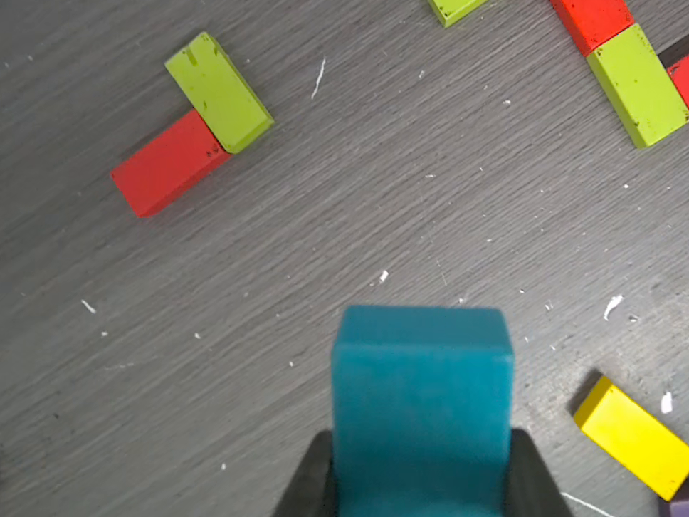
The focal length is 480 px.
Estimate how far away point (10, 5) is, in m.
0.291
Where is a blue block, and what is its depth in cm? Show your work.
Location: (421, 363)
Endpoints: (334, 470), (505, 470)
Size in the image = 505 − 334 = 171 px
Actual size ≈ 2.7 cm
Distance = focal length × actual size / size in the image = 480 × 2.7 / 171 = 7.6 cm
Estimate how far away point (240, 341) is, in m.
0.281
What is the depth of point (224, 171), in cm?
28.5
